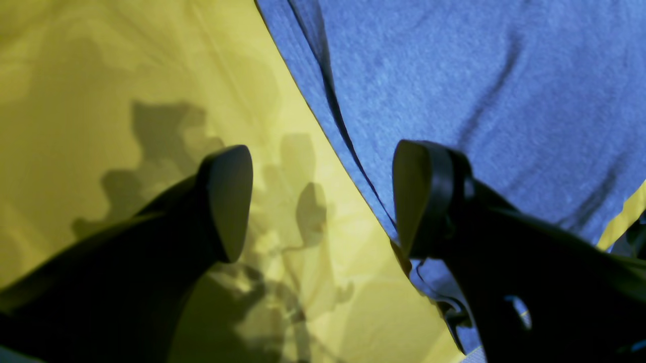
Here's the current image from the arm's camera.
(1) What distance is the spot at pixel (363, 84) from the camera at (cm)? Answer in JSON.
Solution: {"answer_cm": 20.7}
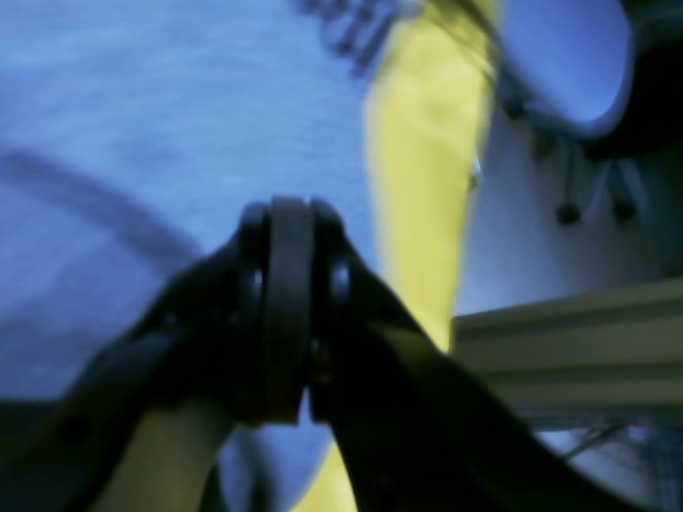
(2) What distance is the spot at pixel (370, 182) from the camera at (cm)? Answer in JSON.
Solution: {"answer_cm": 24.6}
